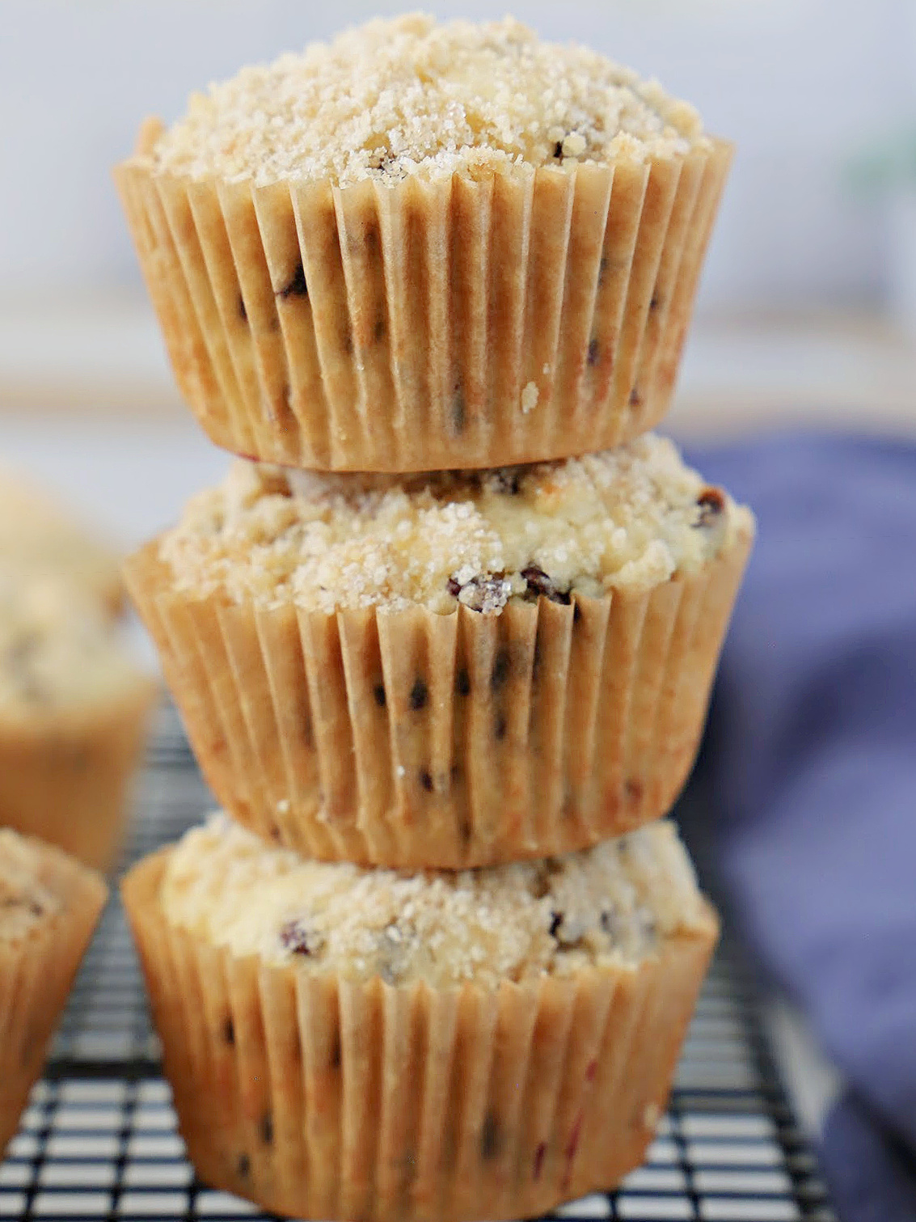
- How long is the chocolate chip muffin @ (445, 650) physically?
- 6.7 centimeters
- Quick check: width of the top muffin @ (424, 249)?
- 6.4 centimeters
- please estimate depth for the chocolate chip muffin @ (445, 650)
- 25.9 centimeters
